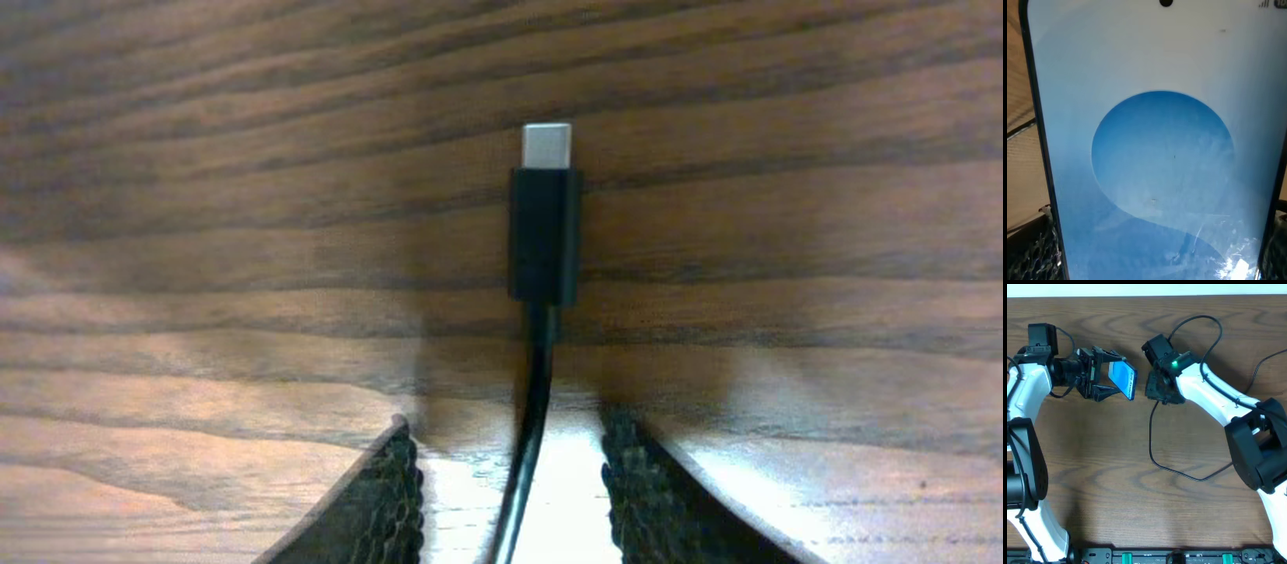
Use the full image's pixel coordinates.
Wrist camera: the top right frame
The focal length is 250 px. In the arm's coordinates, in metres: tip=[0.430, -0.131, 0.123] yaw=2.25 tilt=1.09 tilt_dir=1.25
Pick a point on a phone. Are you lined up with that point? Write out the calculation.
Phone: pixel (1163, 156)
Spot straight below the gripper: (1162, 229)
Error right in the picture ≈ 0.017 m
Error up in the picture ≈ 0.022 m
Picture right, in the arm's axes = (cos(yaw), sin(yaw)) = (cos(2.25), sin(2.25)) = (-0.628, 0.778)
Picture up, in the arm's axes = (-sin(yaw), cos(yaw)) = (-0.778, -0.628)
Move = error right × picture right + error up × picture up = 0.017 × (-0.628, 0.778) + 0.022 × (-0.778, -0.628) = (-0.028, -0.001) m
Target = tip + move = (0.430, -0.131) + (-0.028, -0.001) = (0.402, -0.132) m
Distance to move = √((-0.028)² + (-0.001)²) = 0.028 m
Lined up (within 0.02 m)? 0.028 ≥ 0.02, so no
